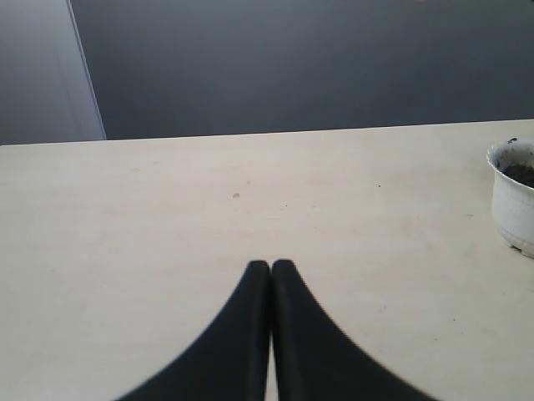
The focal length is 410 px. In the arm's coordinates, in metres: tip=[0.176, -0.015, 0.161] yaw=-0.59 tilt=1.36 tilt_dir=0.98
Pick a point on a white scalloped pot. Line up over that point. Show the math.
White scalloped pot: at (512, 208)
Where the gripper would land: below the picture
Gap right in the picture ~ 0.245 m
Gap up in the picture ~ 0.256 m
Picture right, in the arm's axes = (cos(yaw), sin(yaw)) = (cos(-0.59), sin(-0.59)) = (0.831, -0.556)
Picture up, in the arm's axes = (-sin(yaw), cos(yaw)) = (0.556, 0.831)
Move = gap right * picture right + gap up * picture up = 0.245 * (0.831, -0.556) + 0.256 * (0.556, 0.831) = (0.346, 0.077) m
New position = tip + move = (0.176, -0.015) + (0.346, 0.077) = (0.522, 0.062) m
Length of the move = sqrt(0.346**2 + 0.077**2) = 0.354 m
Lined up already (within 0.02 m)? 0.354 >= 0.02, so no
